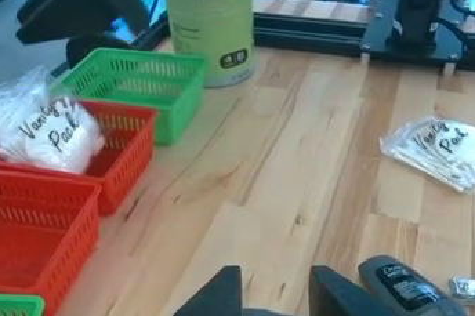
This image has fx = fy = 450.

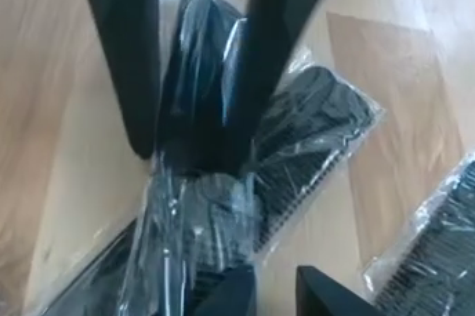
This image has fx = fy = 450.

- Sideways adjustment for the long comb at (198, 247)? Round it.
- 2 centimeters to the left.
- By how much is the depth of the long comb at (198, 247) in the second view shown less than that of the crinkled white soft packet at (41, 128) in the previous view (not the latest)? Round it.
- 30 centimeters.
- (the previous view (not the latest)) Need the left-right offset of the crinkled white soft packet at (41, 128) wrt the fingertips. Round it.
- 20 centimeters to the left.
